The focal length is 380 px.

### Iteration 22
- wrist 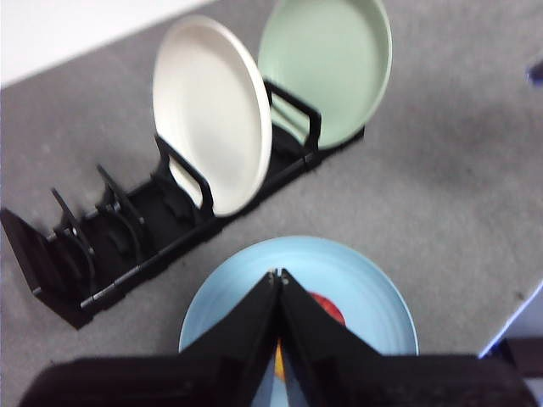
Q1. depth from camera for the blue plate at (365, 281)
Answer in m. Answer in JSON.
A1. {"estimate_m": 0.367}

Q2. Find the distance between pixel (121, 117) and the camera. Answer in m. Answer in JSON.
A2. {"estimate_m": 0.587}

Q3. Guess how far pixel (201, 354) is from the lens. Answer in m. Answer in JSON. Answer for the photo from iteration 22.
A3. {"estimate_m": 0.078}


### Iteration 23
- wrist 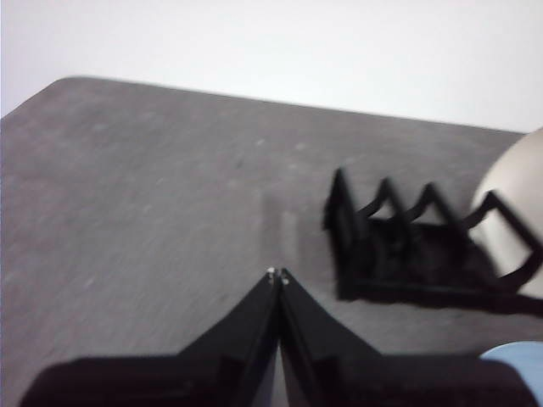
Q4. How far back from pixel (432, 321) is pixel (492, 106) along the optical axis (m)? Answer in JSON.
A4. {"estimate_m": 0.439}

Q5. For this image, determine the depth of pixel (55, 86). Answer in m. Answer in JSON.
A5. {"estimate_m": 0.661}

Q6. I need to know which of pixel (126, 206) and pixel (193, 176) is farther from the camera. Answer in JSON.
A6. {"estimate": "pixel (193, 176)"}

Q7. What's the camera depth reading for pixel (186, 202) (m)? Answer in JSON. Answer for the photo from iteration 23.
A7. {"estimate_m": 0.439}

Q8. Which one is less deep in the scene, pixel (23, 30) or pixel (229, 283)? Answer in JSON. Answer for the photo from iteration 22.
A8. {"estimate": "pixel (229, 283)"}

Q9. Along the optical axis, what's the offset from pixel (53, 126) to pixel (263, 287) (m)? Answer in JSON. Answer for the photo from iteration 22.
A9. {"estimate_m": -0.470}

